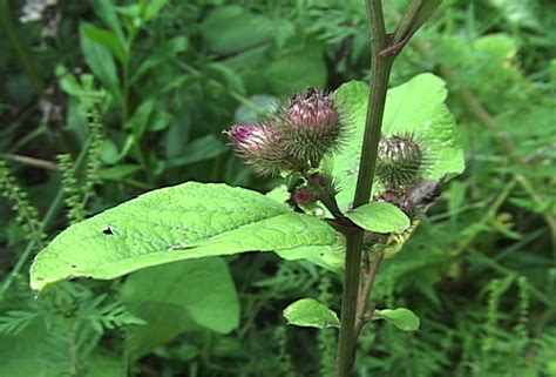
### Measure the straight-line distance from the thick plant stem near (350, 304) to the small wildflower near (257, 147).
58 mm.

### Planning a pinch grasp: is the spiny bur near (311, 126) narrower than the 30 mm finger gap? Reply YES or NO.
YES.

